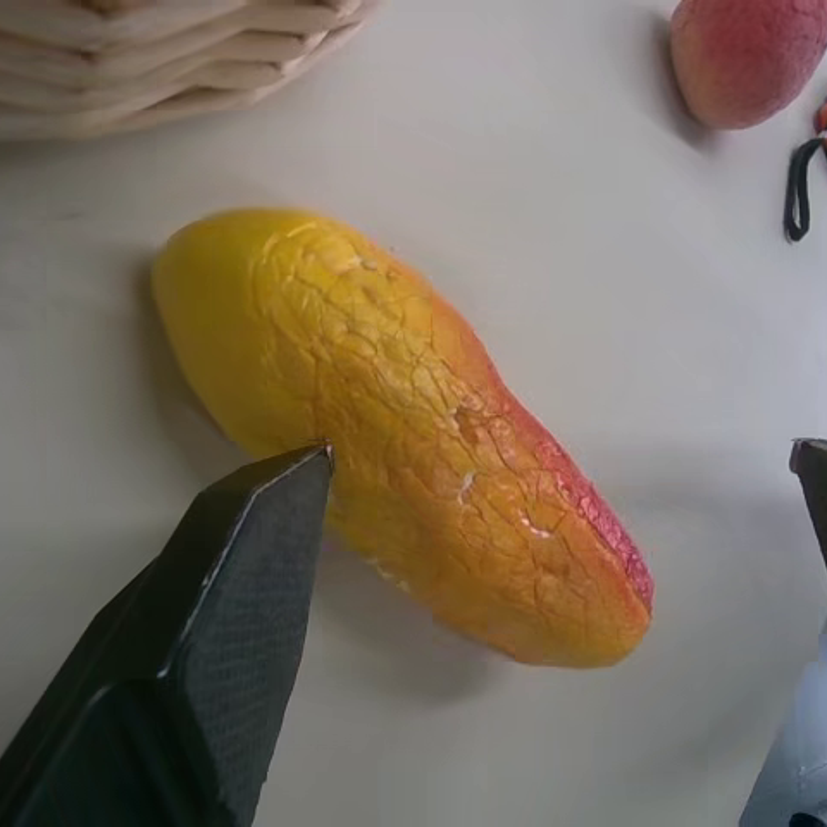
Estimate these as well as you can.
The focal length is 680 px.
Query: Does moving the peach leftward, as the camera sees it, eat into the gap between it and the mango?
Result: yes
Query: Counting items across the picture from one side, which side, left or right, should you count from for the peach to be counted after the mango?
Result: left
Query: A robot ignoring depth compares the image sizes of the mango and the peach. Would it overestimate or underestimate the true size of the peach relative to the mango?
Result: underestimate
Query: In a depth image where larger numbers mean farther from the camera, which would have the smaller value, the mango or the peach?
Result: the mango
